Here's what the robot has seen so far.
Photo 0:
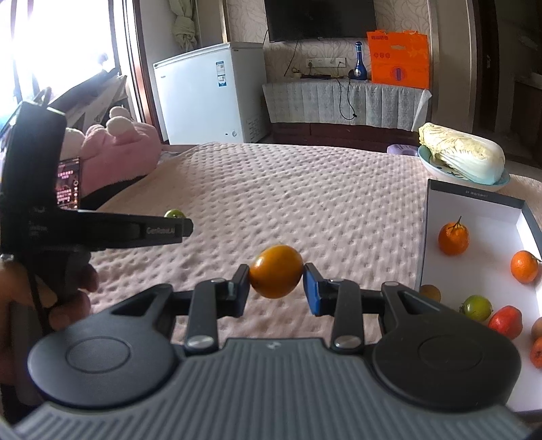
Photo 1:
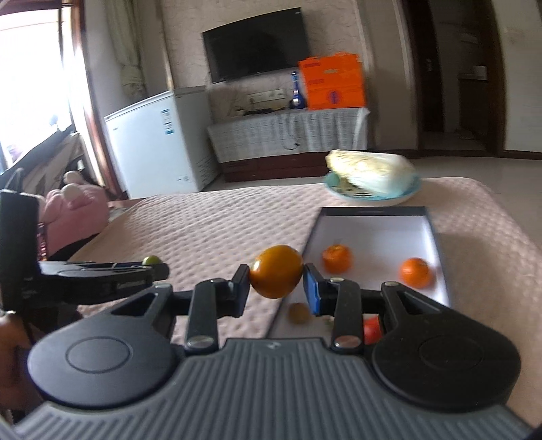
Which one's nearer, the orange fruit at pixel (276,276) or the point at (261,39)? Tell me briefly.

Going with the orange fruit at pixel (276,276).

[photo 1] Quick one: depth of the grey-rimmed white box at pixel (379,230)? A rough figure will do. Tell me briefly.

About 38 centimetres.

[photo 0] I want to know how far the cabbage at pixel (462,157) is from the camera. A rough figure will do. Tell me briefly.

Roughly 36 centimetres.

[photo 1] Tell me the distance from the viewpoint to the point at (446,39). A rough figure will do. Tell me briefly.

Approximately 214 centimetres.

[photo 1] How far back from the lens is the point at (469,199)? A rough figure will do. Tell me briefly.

About 41 centimetres from the camera.

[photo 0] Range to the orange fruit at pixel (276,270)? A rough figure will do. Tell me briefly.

Roughly 13 centimetres from the viewpoint.

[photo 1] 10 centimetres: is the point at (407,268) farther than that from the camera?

yep

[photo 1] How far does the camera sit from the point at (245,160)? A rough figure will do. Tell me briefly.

Looks like 200 centimetres.

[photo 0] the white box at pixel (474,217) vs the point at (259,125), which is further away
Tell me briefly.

The more distant is the point at (259,125).

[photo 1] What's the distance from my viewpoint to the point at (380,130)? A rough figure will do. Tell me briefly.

196 centimetres, roughly.

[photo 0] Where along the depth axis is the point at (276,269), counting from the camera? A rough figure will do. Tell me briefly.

It's roughly 13 centimetres from the lens.

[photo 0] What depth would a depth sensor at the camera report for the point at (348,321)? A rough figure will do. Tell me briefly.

The camera is 7 centimetres from the point at (348,321).

